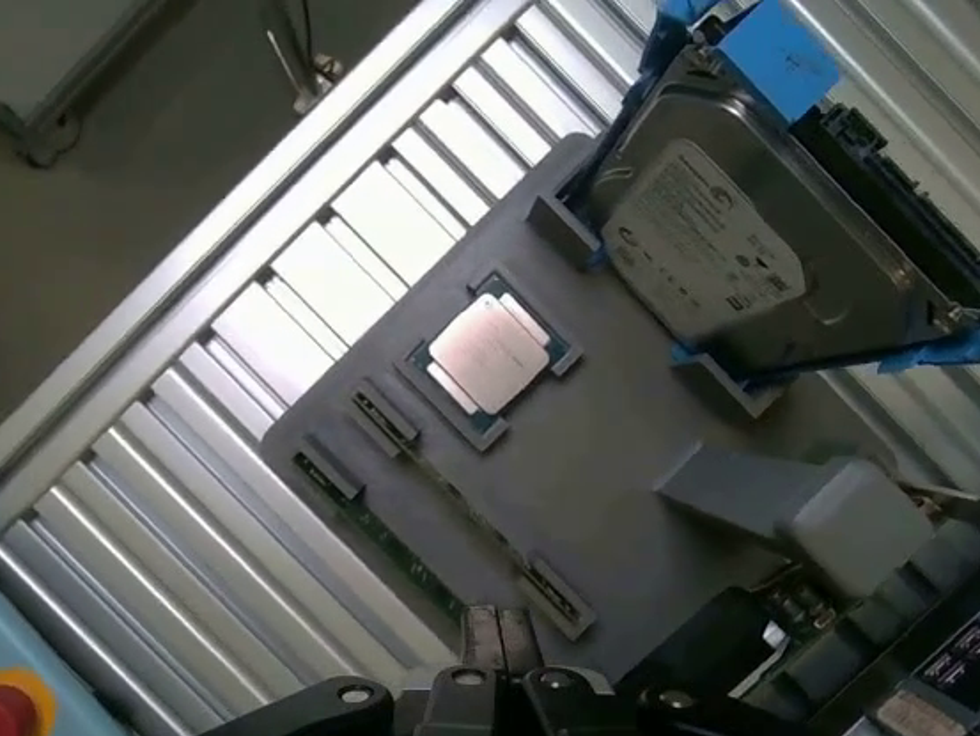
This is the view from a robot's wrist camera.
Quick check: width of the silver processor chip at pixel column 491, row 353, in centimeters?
about 4.9 cm
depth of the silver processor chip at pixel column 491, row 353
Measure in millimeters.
about 303 mm
